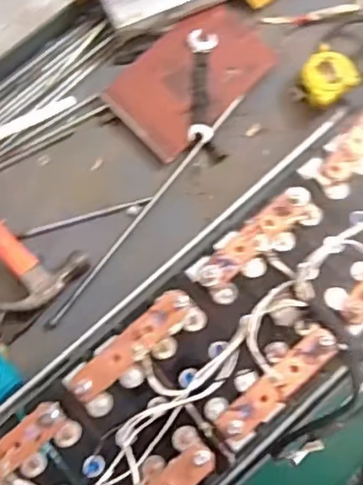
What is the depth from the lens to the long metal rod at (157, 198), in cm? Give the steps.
Edge pixels: (237, 98), (47, 328)
True size across the view ≈ 38.9 cm
Size in the image = √((237 − 47)² + (328 − 98)²) = 298 px
Focal length ≈ 590 px
Depth = focal length × true size ÷ size in the image = 590 × 38.9 ÷ 298 = 77.0 cm
